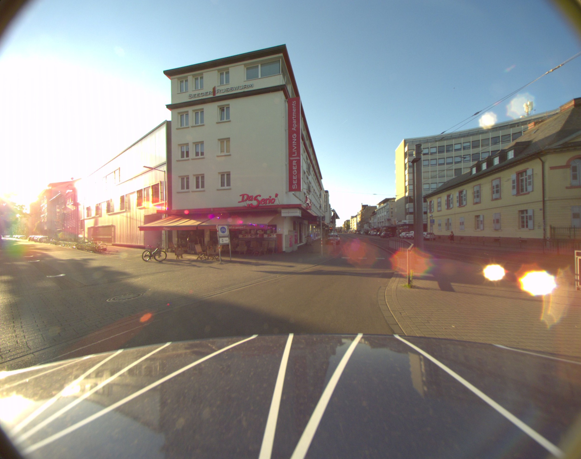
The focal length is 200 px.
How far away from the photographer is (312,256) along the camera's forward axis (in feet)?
46.9

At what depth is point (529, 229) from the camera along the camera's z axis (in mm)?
20737

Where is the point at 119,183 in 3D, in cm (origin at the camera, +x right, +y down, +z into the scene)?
(-2168, -605, 2569)

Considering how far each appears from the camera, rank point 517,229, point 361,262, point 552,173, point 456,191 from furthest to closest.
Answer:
point 456,191 → point 517,229 → point 552,173 → point 361,262

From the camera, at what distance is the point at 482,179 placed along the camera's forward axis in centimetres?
2730

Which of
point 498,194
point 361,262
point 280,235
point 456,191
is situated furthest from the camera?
point 456,191

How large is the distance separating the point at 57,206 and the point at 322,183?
241 ft

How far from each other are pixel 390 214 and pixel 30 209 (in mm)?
87364

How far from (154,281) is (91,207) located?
40.1 meters

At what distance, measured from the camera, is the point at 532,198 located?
66.7ft

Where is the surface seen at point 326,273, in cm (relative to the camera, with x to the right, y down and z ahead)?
(142, 173, 836)

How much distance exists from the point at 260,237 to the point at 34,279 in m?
11.2

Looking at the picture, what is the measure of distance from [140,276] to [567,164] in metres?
39.1

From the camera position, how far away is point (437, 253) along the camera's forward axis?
48.1ft

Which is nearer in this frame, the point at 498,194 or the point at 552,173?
the point at 552,173

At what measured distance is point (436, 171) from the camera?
5429 centimetres

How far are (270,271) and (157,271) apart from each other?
18.8 feet

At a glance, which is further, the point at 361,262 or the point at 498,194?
the point at 498,194

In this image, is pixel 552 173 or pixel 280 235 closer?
pixel 280 235

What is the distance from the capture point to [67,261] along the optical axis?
1468 cm

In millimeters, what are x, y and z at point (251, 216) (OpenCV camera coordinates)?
(-3069, -1165, 15473)

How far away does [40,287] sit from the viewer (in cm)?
729

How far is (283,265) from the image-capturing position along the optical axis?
10.8 m
